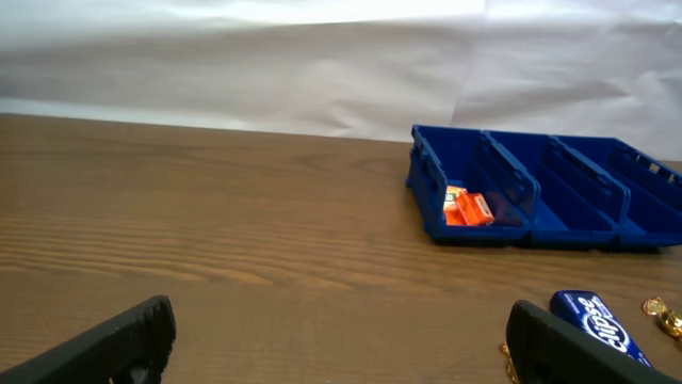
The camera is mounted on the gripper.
What move in the plane perpendicular to the gripper's axis makes the tool tip face the blue candy near (597, 326) head-on, in metres? Answer: right by 0.200 / down by 0.142
side-to-side offset of the orange candies from fingertips
(in metres) Answer: right by 0.134
How far away from the fingertips is the gold candy near (664, 314), in metres? Leave out the unit. Answer: 0.377
side-to-side offset of the tray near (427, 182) from fingertips
(in metres) Answer: right by 0.091
how far is the tray in front of gripper along the direction its pointing
(in metres) Leave out the unit. Answer: 0.304
Is the orange candies still farther away than 0.4 m along the line the tool tip is pointing? Answer: Nope
